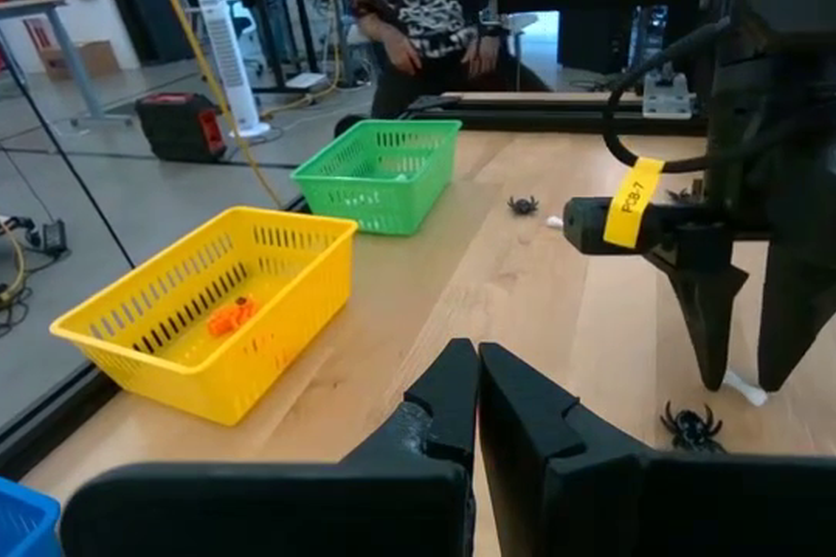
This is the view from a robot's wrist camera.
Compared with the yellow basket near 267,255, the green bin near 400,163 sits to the right in the photo.
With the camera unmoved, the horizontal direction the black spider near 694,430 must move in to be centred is left.
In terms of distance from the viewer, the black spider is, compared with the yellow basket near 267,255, closer.
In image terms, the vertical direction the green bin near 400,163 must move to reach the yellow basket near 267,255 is down.
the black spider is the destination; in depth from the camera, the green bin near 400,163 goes closer
